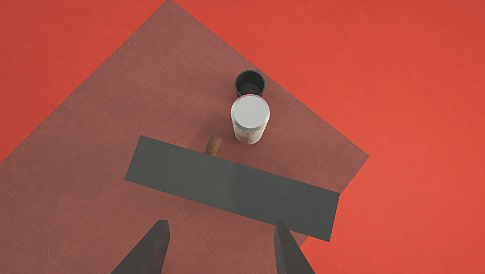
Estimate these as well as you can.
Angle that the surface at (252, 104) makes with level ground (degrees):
0
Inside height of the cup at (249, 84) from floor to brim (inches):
1.8
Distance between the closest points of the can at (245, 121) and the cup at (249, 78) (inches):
0.8
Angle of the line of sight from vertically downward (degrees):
10
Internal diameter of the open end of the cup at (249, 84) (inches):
1.9
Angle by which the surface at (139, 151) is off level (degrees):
0
